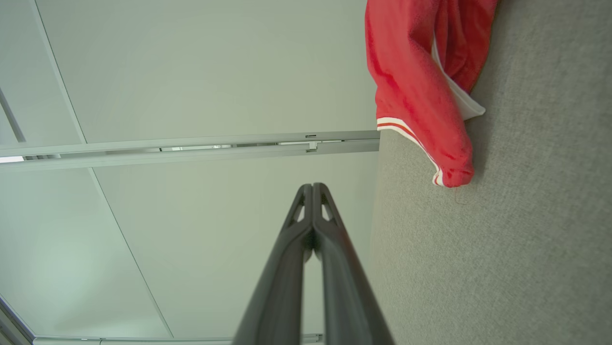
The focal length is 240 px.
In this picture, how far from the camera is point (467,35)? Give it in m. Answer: 0.143 m
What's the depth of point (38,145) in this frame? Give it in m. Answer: 0.604 m
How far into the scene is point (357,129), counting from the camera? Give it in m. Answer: 0.602 m
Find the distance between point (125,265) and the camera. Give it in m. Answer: 0.754 m
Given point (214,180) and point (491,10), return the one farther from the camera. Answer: point (214,180)
